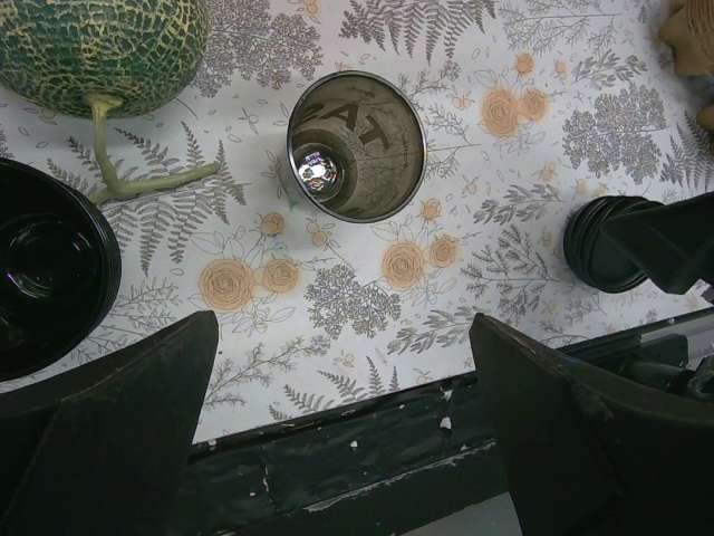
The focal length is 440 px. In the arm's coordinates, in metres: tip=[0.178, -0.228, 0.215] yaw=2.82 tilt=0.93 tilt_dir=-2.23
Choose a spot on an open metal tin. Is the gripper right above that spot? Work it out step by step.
Open metal tin: at (357, 145)
Going straight down, the gripper lands at: (243, 290)
Offset right in the picture ≈ 0.082 m
Offset up in the picture ≈ 0.111 m
Picture right, in the arm's axes = (cos(yaw), sin(yaw)) = (cos(2.82), sin(2.82)) = (-0.949, 0.316)
Picture up, in the arm's axes = (-sin(yaw), cos(yaw)) = (-0.316, -0.949)
Move = offset right × picture right + offset up × picture up = 0.082 × (-0.949, 0.316) + 0.111 × (-0.316, -0.949) = (-0.113, -0.079) m
Target = tip + move = (0.178, -0.228) + (-0.113, -0.079) = (0.065, -0.307) m
Distance to move = √((-0.113)² + (-0.079)²) = 0.138 m
Lined up (within 0.02 m)? 0.138 ≥ 0.02, so no
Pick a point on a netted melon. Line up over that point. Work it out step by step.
Netted melon: at (100, 50)
Going straight down, the gripper lands at: (243, 290)
Offset right in the picture ≈ -0.083 m
Offset up in the picture ≈ 0.118 m
Picture right, in the arm's axes = (cos(yaw), sin(yaw)) = (cos(2.82), sin(2.82)) = (-0.949, 0.316)
Picture up, in the arm's axes = (-sin(yaw), cos(yaw)) = (-0.316, -0.949)
Move = offset right × picture right + offset up × picture up = -0.083 × (-0.949, 0.316) + 0.118 × (-0.316, -0.949) = (0.041, -0.138) m
Target = tip + move = (0.178, -0.228) + (0.041, -0.138) = (0.219, -0.366) m
Distance to move = √(0.041² + (-0.138)²) = 0.144 m
Lined up to begin with (within 0.02 m)? 0.144 ≥ 0.02, so no
